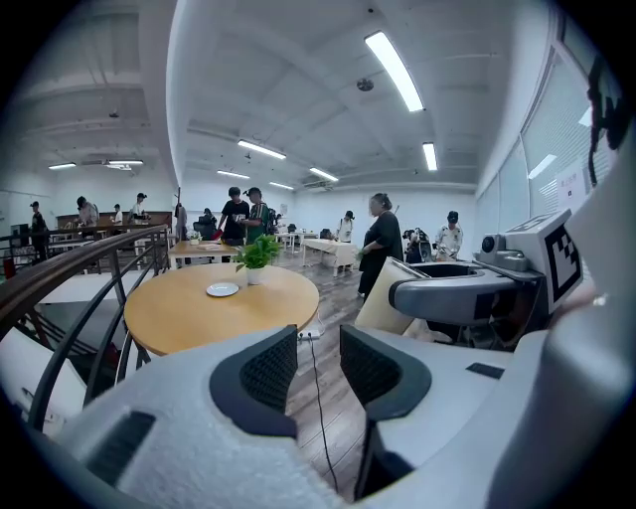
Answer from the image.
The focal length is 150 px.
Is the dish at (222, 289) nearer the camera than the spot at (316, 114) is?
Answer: yes
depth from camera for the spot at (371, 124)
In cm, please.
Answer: Around 290.2 centimetres.
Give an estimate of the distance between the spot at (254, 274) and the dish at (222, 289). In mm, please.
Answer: I get 187 millimetres.
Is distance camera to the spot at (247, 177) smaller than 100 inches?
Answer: no
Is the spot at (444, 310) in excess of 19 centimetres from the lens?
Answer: no
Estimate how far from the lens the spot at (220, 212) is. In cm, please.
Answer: The depth is 560.2 centimetres.
